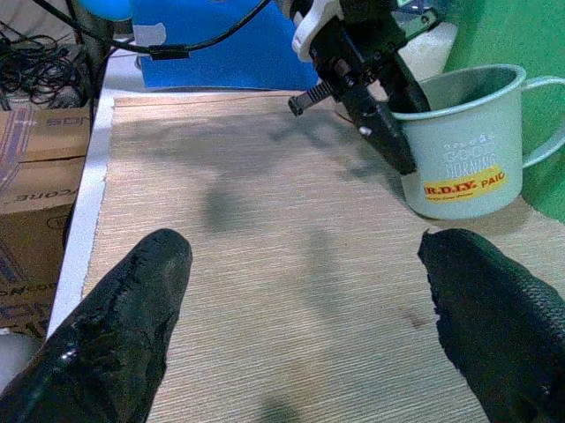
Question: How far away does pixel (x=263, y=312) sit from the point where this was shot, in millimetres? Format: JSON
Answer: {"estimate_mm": 199}

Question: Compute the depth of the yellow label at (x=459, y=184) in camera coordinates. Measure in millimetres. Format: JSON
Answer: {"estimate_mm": 233}

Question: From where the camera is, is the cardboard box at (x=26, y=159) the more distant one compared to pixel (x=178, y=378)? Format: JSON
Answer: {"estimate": true}

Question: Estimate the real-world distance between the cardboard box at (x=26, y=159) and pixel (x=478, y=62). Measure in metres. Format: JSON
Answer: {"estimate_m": 0.732}

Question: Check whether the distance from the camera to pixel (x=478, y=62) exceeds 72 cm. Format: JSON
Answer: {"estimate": false}

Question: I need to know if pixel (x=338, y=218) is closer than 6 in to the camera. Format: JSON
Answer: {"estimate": false}

